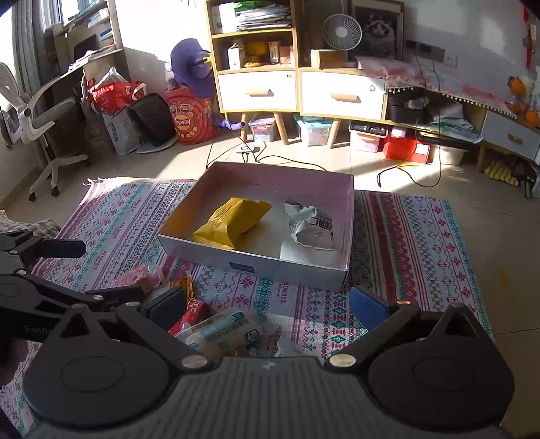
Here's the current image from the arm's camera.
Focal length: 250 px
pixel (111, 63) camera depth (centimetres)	113.5
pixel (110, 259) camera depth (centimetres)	35.0
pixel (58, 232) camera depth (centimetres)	44.4
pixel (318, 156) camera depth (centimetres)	112.6
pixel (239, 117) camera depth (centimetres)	117.2
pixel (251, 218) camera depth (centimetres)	35.1
